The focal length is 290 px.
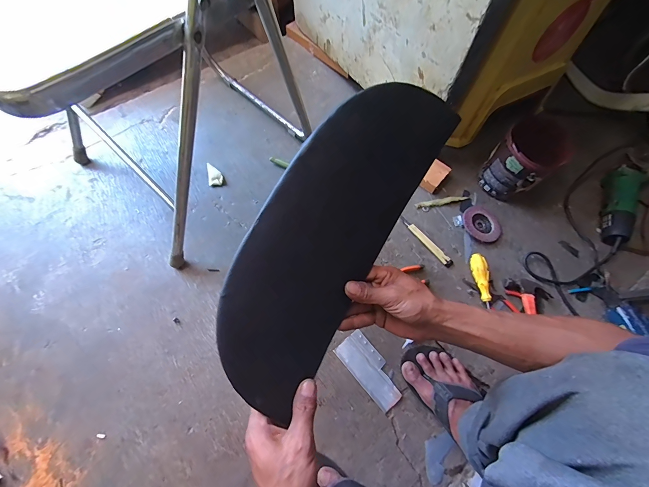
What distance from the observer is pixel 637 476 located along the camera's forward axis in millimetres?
187

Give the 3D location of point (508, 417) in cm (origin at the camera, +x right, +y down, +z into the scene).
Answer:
(20.0, 18.9, 32.0)

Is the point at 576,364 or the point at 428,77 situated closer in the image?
the point at 576,364

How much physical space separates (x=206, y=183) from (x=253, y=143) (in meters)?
0.170

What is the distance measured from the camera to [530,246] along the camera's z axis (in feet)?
2.355

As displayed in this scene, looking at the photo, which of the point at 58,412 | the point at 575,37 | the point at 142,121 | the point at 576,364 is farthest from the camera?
the point at 142,121

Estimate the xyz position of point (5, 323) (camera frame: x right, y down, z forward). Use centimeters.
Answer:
(-66.1, 16.5, 61.1)

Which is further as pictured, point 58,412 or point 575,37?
point 575,37

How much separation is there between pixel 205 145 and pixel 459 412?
837mm

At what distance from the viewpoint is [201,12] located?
0.347m

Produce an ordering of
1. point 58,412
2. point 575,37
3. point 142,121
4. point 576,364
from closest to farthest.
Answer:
point 576,364, point 58,412, point 575,37, point 142,121

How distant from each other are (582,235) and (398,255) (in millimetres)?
482

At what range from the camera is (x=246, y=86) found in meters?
0.884

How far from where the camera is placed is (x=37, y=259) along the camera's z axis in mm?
663

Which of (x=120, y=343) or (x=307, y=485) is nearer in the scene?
(x=307, y=485)

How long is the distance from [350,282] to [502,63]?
61.0 cm

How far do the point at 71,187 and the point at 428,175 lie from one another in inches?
35.17

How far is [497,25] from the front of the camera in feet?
1.812

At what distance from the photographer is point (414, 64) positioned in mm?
638

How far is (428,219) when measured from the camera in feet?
2.422

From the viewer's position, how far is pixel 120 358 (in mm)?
596

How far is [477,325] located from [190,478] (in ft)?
1.800

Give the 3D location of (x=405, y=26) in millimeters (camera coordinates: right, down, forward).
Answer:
(166, -444, 603)
